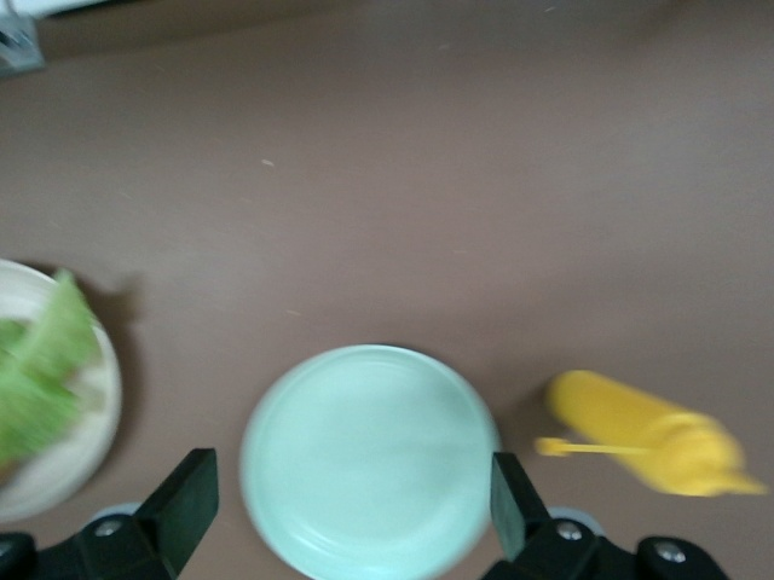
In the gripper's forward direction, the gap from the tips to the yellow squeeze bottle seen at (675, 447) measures 0.088 m.
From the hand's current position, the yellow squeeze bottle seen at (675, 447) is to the right.
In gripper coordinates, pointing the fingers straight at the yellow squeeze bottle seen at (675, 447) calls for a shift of 0.170 m right and 0.037 m down.
